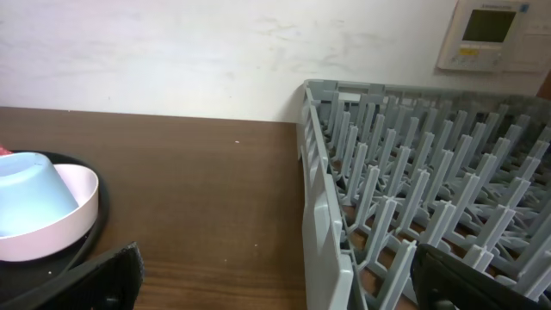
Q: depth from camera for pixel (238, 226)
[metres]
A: Close to 0.341 meters.
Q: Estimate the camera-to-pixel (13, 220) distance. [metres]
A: I'd estimate 0.259 meters.
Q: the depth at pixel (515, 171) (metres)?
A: About 0.445 meters.
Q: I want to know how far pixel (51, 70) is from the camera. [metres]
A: 0.574 meters or so.
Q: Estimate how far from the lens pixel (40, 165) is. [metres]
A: Somewhere near 0.271 meters.
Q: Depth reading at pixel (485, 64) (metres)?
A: It's 0.545 meters away.
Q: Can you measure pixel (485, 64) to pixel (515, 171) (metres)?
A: I get 0.231 meters.
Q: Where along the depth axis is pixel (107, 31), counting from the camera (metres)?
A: The camera is 0.534 meters from pixel (107, 31).
